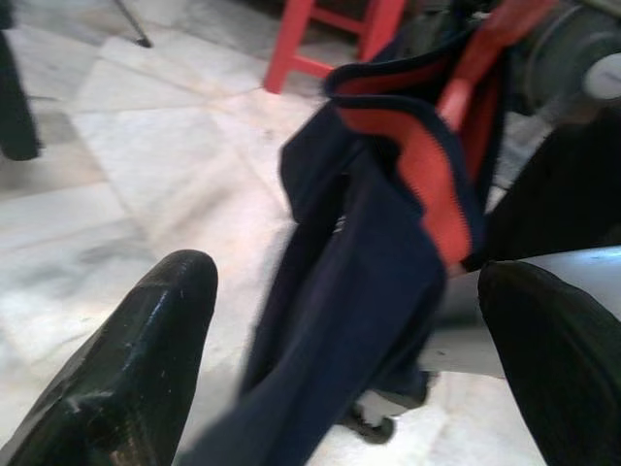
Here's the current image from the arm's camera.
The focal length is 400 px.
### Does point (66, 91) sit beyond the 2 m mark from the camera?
no

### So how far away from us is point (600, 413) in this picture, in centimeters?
6.2 cm

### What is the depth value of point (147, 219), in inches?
34.2 in

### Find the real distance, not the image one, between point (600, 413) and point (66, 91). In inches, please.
47.8 in

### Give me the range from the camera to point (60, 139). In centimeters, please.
92.2 cm

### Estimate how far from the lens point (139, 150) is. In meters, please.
0.954 m

